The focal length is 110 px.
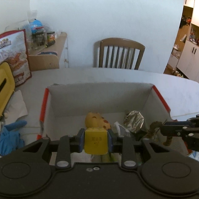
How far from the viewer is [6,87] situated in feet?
0.952

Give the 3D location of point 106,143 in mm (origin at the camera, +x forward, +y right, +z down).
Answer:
(130, 9, 53)

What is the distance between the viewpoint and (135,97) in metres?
0.309

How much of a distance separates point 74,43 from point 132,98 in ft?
3.044

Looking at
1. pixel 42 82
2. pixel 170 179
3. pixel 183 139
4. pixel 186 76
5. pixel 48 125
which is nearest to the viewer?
pixel 170 179

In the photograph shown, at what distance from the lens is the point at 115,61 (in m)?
1.100

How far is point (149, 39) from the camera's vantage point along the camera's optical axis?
3.451ft

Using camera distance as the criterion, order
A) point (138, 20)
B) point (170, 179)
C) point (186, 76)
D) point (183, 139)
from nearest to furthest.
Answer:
point (170, 179), point (183, 139), point (138, 20), point (186, 76)

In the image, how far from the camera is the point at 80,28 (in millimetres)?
894

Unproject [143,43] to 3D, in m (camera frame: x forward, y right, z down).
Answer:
(1.081, 0.477, -0.619)

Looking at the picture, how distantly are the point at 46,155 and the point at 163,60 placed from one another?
1578 millimetres

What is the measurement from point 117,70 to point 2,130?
51.7cm

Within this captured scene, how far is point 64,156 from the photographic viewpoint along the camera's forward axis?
0.064m

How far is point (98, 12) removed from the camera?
80.9 centimetres

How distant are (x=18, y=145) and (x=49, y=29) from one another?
923 millimetres

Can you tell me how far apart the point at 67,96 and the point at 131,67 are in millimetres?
1019

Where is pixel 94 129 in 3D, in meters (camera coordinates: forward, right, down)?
(0.139, -0.006, 0.038)

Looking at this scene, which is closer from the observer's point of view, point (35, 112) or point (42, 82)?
point (35, 112)

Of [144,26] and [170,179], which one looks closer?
[170,179]

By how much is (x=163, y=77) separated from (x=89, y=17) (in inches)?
31.84

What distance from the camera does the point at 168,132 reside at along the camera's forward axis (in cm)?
14.5

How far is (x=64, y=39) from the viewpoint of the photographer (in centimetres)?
80.6

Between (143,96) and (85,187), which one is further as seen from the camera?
(143,96)
